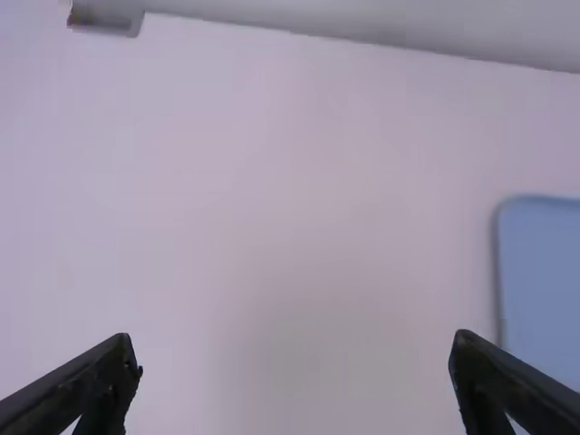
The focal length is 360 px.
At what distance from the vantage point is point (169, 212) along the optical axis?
284 mm

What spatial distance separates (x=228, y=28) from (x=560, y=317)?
15.28 inches

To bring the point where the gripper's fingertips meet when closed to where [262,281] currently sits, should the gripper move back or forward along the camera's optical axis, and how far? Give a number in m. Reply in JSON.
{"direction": "forward", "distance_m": 0.179}

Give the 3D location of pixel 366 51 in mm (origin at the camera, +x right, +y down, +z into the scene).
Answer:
(74, -168, 348)

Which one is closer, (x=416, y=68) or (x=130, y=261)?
(x=130, y=261)

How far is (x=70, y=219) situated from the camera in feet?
0.904

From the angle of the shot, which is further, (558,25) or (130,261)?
(558,25)

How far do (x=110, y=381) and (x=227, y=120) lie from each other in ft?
0.861

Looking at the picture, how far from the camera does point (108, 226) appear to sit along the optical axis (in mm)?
276

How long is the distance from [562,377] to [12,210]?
1.451ft

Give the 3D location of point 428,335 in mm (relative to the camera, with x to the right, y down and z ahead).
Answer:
(105, 87, 271)

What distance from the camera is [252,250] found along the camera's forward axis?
28.0 cm

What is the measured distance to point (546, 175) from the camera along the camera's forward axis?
321 mm

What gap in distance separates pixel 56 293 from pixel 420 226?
0.943ft

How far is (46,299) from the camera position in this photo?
0.845 ft

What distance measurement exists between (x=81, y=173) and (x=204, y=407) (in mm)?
206

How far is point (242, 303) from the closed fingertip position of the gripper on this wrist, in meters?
0.179

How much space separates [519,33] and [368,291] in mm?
299

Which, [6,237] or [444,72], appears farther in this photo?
[444,72]

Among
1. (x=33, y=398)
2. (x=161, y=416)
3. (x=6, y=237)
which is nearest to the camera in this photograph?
(x=33, y=398)

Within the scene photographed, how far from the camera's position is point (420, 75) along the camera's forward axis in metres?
0.344

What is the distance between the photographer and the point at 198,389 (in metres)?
0.248

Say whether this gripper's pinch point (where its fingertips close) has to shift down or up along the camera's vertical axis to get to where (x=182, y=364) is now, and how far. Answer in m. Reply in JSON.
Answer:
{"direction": "down", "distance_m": 0.067}

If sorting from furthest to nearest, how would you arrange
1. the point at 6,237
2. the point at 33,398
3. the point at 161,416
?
the point at 6,237, the point at 161,416, the point at 33,398

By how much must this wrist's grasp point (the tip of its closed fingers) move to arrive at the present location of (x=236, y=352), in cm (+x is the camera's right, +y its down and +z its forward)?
(-4.0, 6.0, 16.3)

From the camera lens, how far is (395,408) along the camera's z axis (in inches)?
10.03

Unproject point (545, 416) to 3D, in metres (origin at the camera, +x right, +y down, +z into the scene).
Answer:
(0.043, 0.033, 0.060)
